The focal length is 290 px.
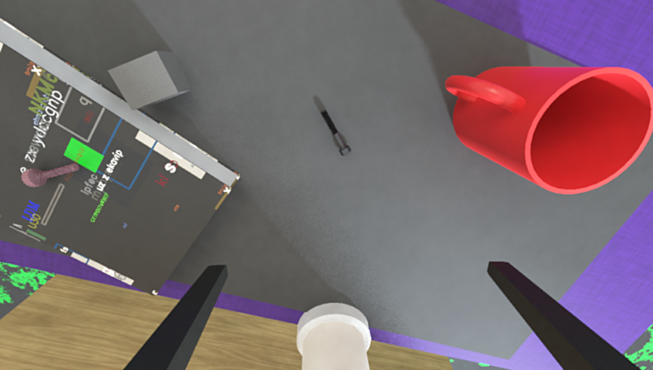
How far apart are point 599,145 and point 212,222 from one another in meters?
0.331

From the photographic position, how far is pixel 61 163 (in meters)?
0.234

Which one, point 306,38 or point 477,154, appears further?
point 477,154

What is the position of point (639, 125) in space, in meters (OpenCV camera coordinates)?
(0.193, -0.037, 0.177)

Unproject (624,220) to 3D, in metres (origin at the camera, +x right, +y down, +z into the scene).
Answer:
(0.328, 0.039, 0.315)

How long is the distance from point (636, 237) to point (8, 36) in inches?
24.65

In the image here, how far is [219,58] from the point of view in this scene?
9.40 inches

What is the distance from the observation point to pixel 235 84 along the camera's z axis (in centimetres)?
24.7

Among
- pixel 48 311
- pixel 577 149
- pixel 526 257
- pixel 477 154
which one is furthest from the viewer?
pixel 48 311

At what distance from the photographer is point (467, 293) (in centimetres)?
34.8

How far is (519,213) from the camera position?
1.007 ft

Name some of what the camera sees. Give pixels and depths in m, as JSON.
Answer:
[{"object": "book", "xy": [118, 178], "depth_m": 0.241}, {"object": "mug", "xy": [568, 129], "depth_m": 0.226}, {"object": "bolt", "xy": [336, 134], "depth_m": 0.259}, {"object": "block", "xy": [150, 79], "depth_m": 0.218}]

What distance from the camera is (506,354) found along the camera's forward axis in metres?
0.393

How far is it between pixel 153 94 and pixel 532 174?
0.902ft

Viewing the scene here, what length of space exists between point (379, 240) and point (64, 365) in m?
0.559

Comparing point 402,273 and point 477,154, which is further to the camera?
point 402,273

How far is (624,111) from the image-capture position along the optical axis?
18.3 cm

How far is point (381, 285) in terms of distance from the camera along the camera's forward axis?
0.338 metres
